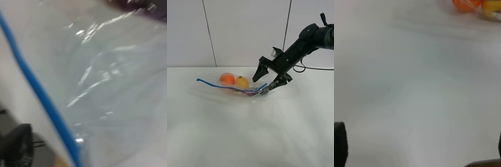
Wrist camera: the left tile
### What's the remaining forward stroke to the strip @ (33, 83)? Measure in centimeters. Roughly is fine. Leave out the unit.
28

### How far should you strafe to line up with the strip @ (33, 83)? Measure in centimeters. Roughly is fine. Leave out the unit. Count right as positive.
-13

